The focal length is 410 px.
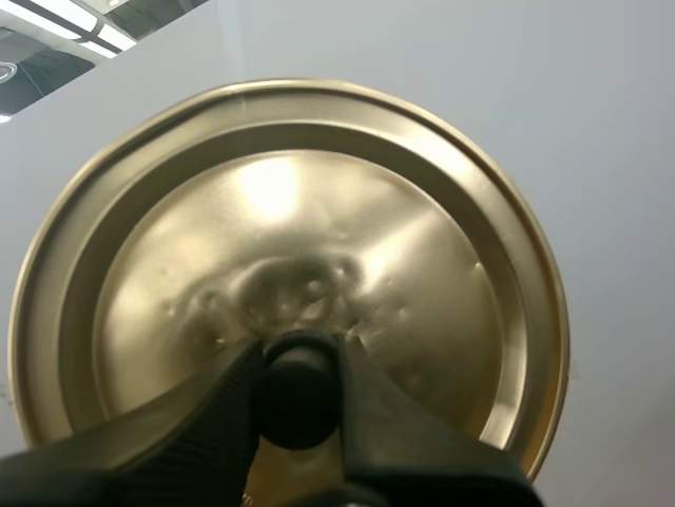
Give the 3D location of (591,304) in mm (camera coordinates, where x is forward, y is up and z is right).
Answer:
(288, -37, 175)

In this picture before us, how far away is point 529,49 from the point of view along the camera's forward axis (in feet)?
0.93

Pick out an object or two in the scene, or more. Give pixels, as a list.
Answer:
- lid [286, 222]

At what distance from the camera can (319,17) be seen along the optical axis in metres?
0.28

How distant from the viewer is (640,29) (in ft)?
0.92

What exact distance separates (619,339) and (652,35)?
213 millimetres

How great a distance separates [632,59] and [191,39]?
30.4 cm

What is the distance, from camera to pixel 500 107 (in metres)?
0.28

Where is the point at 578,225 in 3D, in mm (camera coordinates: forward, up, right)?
(290, 19, 166)

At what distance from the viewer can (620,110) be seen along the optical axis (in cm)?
28.5

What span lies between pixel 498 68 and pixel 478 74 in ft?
0.05

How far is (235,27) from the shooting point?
0.28m

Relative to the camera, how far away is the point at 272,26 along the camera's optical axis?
279 mm

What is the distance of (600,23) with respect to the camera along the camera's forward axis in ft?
0.93

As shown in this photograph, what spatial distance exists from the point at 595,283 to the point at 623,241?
3.7 cm
